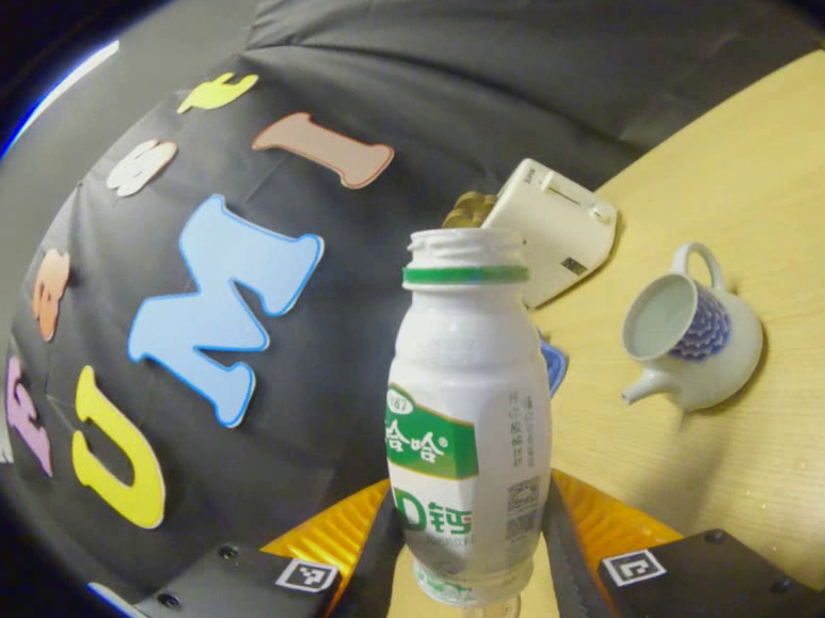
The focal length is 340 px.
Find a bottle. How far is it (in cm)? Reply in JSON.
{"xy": [466, 400], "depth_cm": 8.5}
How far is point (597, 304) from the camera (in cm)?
40.8
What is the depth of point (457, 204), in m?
0.55
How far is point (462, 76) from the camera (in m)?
0.48
